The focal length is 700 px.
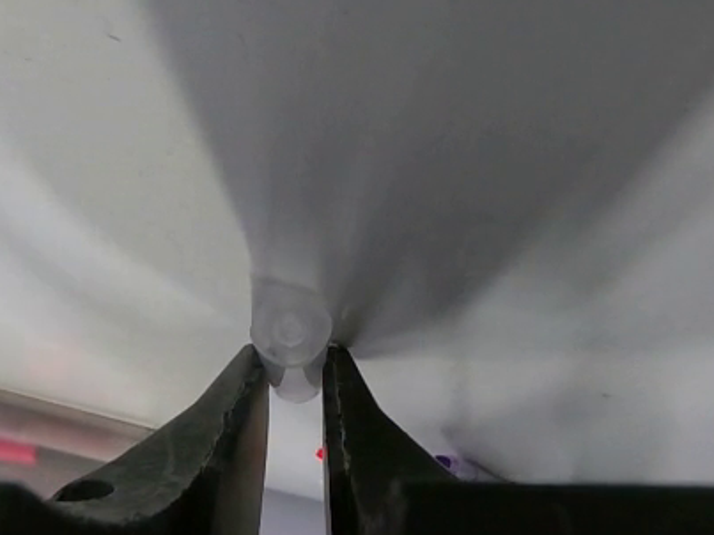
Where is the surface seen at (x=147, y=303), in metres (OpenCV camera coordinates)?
(-0.043, 0.007, 0.141)

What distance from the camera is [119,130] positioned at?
0.246ft

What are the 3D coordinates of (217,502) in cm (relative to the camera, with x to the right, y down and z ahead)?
(-1.5, 2.6, 7.6)

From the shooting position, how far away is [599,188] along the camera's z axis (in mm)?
66

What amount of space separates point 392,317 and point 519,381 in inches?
1.39

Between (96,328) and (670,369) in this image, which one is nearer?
(670,369)

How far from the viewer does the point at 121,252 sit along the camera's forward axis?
115 millimetres

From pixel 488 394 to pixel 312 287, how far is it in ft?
0.187

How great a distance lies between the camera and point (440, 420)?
189 millimetres

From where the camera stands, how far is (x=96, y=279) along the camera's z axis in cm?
13.3

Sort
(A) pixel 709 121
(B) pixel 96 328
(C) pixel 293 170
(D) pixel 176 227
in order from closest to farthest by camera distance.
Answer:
1. (A) pixel 709 121
2. (C) pixel 293 170
3. (D) pixel 176 227
4. (B) pixel 96 328

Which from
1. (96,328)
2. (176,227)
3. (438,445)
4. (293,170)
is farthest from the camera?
(438,445)

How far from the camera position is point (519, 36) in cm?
5.0

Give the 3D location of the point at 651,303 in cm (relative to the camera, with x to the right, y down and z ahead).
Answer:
(3.6, 0.5, 8.8)

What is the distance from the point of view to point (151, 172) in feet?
0.275

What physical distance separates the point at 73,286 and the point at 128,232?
0.146ft

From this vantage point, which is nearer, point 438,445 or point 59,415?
point 438,445

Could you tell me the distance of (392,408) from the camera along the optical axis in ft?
0.615

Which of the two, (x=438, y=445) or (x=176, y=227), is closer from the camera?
(x=176, y=227)

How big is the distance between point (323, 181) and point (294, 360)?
2.61 inches

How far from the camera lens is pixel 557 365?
0.121 m

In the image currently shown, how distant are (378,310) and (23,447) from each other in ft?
1.402
